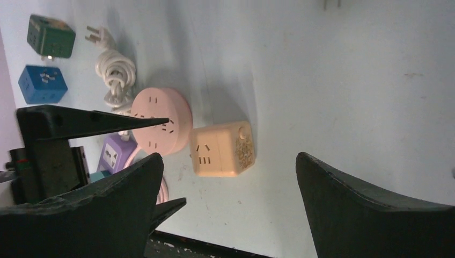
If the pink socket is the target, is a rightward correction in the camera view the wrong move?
yes
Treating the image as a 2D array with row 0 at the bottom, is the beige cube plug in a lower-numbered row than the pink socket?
yes
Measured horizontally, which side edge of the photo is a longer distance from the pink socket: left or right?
right
